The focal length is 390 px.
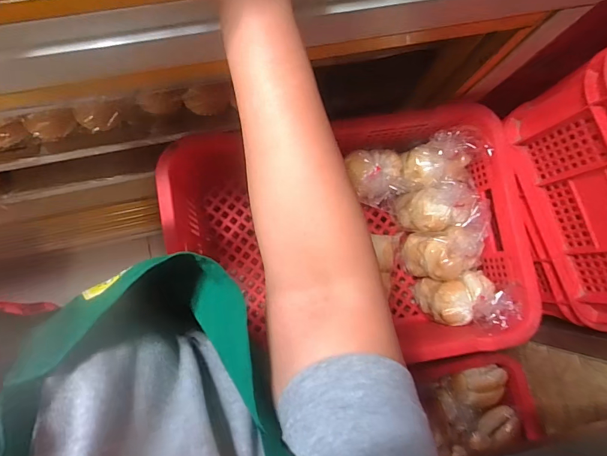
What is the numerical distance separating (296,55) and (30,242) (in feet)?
3.16

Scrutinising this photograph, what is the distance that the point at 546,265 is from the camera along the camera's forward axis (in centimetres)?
61.1

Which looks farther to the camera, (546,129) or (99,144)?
(99,144)

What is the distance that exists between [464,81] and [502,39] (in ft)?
0.31

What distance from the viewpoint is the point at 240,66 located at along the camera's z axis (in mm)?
266

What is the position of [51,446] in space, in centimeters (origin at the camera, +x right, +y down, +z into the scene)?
(-10.7, 9.3, 16.7)

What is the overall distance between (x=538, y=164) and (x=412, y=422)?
0.50 metres

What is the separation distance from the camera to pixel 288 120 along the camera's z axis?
0.26 metres

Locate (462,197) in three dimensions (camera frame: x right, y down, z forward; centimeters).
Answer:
(24.9, -4.8, 61.7)

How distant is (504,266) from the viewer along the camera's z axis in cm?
62.0

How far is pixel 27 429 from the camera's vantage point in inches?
6.61

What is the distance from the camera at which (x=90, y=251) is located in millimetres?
1034

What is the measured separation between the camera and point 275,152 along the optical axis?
26.4 centimetres

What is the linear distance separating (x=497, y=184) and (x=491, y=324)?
0.21 metres

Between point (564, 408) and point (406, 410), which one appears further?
point (564, 408)

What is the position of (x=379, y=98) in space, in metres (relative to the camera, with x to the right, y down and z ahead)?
(0.148, -0.252, 0.764)

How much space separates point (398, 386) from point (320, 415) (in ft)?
0.16

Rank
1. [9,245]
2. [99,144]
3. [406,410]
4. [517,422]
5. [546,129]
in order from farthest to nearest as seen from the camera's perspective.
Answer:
[9,245] → [517,422] → [99,144] → [546,129] → [406,410]

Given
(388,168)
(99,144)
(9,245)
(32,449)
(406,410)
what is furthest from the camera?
(9,245)

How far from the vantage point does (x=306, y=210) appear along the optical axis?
0.845 ft

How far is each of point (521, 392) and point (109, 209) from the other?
1.02m

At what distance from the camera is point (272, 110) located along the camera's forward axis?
0.867ft

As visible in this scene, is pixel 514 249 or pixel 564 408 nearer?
pixel 514 249
